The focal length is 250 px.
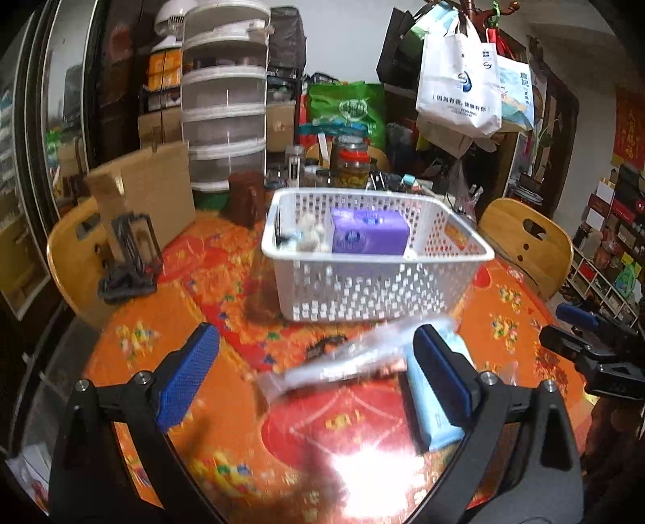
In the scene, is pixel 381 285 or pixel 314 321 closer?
pixel 381 285

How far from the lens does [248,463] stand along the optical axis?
0.173 meters

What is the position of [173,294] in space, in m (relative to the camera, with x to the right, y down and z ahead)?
(-0.236, 0.064, 0.360)

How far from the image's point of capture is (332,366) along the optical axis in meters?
0.226

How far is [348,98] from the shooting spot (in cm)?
98.6

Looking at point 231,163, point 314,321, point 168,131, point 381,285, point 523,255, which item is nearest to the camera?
point 381,285

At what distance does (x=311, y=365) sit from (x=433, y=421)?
0.142 m

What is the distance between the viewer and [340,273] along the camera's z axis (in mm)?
268

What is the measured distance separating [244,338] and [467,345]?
320 mm

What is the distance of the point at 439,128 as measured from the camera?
772mm

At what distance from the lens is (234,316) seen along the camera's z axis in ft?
1.105

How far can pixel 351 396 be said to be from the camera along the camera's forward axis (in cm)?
24.8

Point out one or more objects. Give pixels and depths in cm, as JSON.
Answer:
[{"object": "white perforated plastic basket", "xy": [374, 290], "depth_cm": 28.8}, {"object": "black folding stand", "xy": [129, 258], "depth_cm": 30.4}, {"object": "purple wrapped tissue pack", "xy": [369, 236], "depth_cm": 35.8}, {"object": "brown cardboard box", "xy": [148, 193], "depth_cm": 38.1}]

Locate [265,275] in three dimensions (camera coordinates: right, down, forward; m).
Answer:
(-0.086, 0.034, 0.418)

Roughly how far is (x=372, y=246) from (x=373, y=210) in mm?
67

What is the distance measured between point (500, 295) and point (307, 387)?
0.411 m

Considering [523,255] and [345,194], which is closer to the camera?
[345,194]

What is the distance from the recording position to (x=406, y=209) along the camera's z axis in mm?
452
